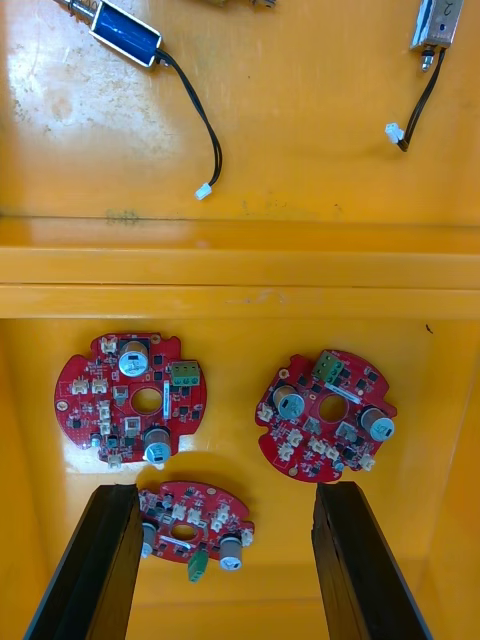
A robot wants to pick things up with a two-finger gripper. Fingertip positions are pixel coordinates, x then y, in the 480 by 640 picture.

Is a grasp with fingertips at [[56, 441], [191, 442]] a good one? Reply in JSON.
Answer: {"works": true}

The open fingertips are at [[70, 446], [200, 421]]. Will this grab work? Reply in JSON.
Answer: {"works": true}

